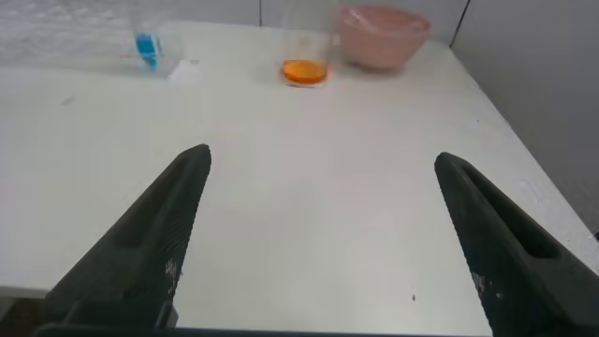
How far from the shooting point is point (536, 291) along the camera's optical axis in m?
0.07

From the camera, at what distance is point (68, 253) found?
0.24 metres

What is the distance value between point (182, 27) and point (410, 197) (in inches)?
21.75

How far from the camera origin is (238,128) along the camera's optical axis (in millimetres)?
367

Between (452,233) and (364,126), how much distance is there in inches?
6.68

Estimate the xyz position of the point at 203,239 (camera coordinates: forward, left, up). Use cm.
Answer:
(25.2, 7.8, -5.6)

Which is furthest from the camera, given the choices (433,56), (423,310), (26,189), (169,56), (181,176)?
(433,56)

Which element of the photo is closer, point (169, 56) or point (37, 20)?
point (169, 56)

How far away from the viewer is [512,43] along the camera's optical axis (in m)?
0.64

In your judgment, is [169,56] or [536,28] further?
[536,28]

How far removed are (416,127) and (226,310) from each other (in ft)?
1.03

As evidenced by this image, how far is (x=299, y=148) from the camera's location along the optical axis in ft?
1.14

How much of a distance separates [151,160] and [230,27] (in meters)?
0.41

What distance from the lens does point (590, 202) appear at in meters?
0.60

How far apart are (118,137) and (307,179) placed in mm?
221

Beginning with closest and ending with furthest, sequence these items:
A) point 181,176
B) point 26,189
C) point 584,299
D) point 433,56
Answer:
1. point 584,299
2. point 181,176
3. point 26,189
4. point 433,56

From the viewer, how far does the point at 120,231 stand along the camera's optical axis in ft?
0.25

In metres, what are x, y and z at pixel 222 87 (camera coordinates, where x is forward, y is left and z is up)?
(0.437, 0.108, 0.121)

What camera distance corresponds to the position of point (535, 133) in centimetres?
65.2

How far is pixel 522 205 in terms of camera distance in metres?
0.30

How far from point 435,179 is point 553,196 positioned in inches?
4.88

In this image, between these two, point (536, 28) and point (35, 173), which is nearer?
point (35, 173)

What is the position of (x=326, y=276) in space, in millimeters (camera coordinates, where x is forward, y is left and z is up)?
(234, -22, -81)
